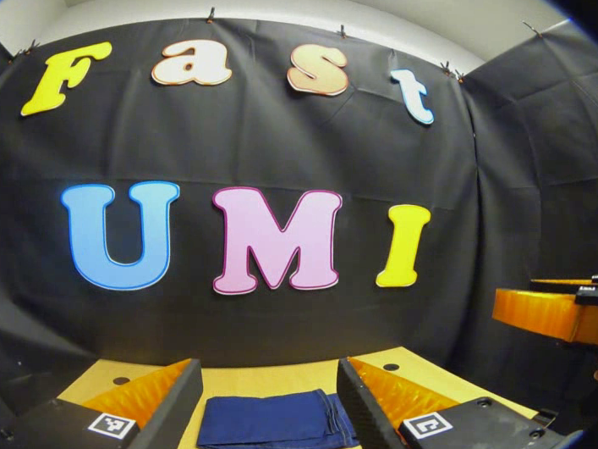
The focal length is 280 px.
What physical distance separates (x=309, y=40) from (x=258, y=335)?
114.2cm

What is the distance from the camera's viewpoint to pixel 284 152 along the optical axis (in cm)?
71.1

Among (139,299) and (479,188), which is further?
(479,188)

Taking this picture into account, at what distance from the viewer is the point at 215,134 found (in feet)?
2.182

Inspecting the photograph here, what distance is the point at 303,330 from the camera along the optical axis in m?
0.732

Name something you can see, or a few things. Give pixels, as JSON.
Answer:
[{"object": "dark blue denim jeans", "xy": [277, 421]}]

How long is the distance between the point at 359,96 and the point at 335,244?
1.836 ft

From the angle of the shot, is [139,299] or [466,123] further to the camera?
[466,123]

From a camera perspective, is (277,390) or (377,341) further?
(377,341)

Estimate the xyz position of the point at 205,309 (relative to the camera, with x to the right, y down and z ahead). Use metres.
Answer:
(-0.247, 0.258, 0.661)

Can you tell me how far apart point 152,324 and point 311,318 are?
459 mm

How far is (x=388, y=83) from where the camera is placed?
2.730 ft

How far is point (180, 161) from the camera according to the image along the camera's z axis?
0.638 metres

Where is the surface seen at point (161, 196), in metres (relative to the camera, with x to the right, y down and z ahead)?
(-0.343, -0.083, 0.618)

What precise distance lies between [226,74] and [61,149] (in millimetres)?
554

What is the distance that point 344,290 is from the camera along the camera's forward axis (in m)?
0.755

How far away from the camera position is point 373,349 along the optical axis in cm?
80.1

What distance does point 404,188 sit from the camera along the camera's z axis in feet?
2.641
